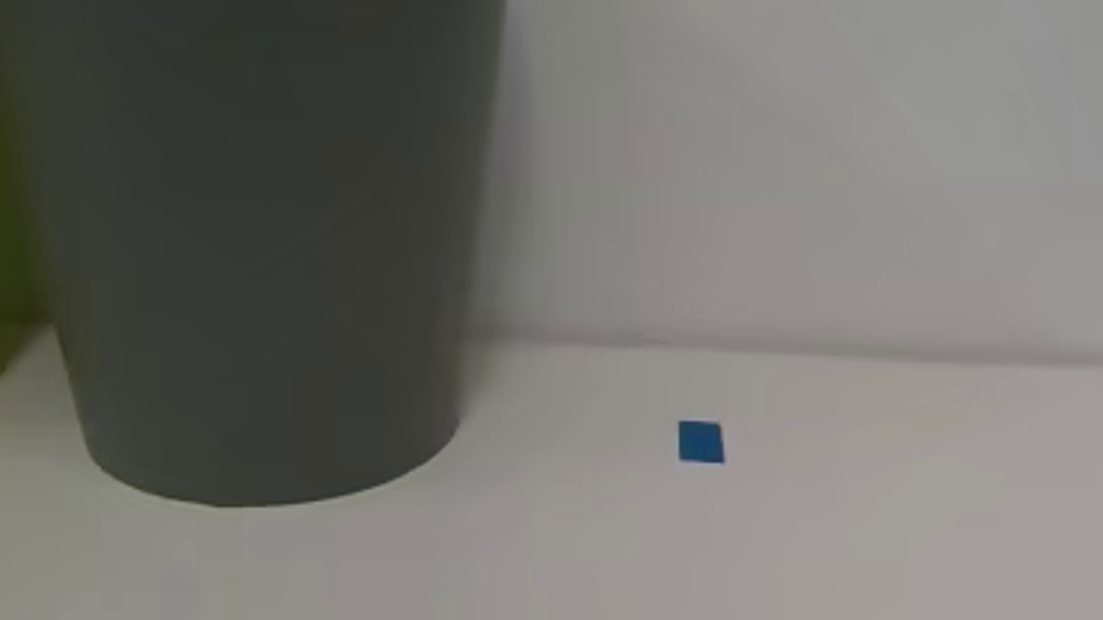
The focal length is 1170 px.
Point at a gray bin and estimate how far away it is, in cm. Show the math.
Location: (250, 155)
Endpoints: (23, 164), (479, 183)
Size in pixels = sqrt((479 - 23)^2 + (183 - 164)^2) = 456 px
Actual size ≈ 15.9 cm
Distance from the camera = focal length * actual size / size in pixels = 1170 * 15.9 / 456 = 40.8 cm
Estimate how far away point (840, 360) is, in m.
0.595
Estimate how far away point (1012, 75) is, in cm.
53.9
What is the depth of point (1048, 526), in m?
0.449
